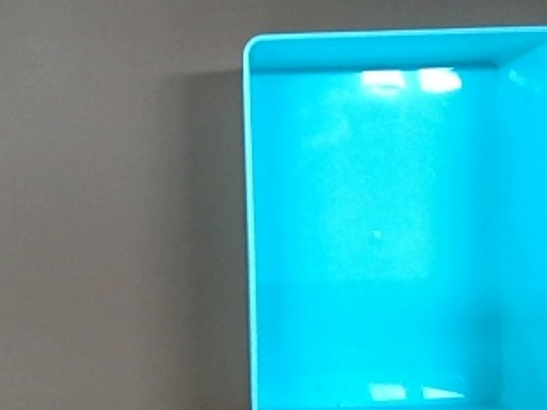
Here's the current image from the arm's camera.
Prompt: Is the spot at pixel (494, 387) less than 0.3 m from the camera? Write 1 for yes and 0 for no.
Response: 0

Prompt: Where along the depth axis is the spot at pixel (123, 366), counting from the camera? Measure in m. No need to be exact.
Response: 0.59 m.

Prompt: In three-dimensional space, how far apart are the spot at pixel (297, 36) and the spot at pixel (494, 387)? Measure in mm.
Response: 359 mm.

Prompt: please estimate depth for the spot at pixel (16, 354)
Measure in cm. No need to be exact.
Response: 58 cm.

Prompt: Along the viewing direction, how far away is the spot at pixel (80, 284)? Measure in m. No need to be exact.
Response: 0.58 m.

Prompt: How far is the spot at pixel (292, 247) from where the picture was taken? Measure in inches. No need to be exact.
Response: 24 in.

